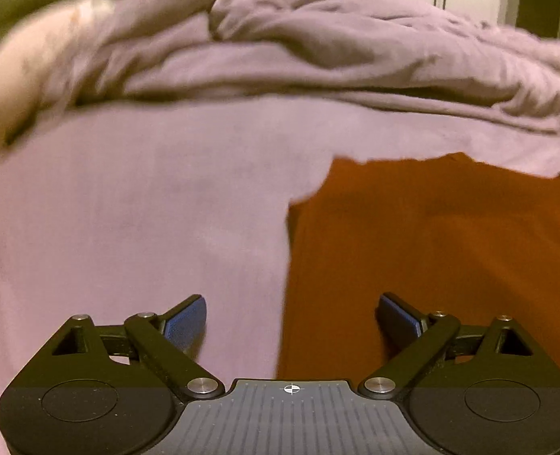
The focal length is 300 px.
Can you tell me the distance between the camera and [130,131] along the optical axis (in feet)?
1.145

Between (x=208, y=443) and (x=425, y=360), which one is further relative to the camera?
(x=425, y=360)

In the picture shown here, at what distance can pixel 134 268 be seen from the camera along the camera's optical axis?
0.620 feet

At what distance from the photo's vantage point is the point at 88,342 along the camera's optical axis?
2.82 inches

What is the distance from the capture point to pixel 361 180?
232mm

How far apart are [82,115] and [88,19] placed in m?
0.250

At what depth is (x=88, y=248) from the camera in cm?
20.3

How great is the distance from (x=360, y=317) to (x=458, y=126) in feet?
1.058

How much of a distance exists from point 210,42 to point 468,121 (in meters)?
0.434

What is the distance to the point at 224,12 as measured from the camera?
0.423 m

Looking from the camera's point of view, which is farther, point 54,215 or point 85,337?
point 54,215

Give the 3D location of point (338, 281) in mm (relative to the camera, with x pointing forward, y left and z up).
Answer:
(170, -34, -31)

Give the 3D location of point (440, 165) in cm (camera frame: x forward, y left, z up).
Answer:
(24.0, -14.5, 5.6)

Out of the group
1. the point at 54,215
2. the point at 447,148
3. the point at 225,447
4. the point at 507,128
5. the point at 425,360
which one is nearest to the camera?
the point at 225,447

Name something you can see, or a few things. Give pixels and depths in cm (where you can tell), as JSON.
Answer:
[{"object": "cream pillow", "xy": [28, 68]}, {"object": "pink bed sheet", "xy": [129, 221], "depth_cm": 22.4}, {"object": "rust-orange garment", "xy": [450, 249], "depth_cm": 18.1}]

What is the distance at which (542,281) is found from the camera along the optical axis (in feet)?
0.491

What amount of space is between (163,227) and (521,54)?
27.65 inches

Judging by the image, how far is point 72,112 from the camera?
0.425 meters
